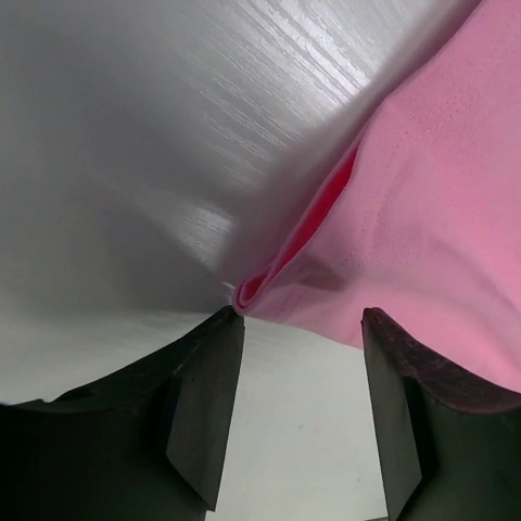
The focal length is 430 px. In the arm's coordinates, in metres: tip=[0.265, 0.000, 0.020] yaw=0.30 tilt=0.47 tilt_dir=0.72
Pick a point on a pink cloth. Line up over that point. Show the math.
Pink cloth: at (491, 214)
Where the gripper would land: (293, 298)
Offset right in the image ≈ 0.097 m
Offset up in the image ≈ 0.005 m
Image right, in the arm's axes = (cos(yaw), sin(yaw)) = (cos(0.30), sin(0.30)) = (0.955, 0.296)
Image up, in the arm's axes = (-sin(yaw), cos(yaw)) = (-0.296, 0.955)
Move = offset right · image right + offset up · image up = 0.097 · (0.955, 0.296) + 0.005 · (-0.296, 0.955) = (0.091, 0.033) m
Target = tip + move = (0.265, 0.000) + (0.091, 0.033) = (0.356, 0.033) m
Distance to move = √(0.091² + 0.033²) = 0.097 m
Lined up before the move (within 0.02 m)? 0.097 ≥ 0.02, so no
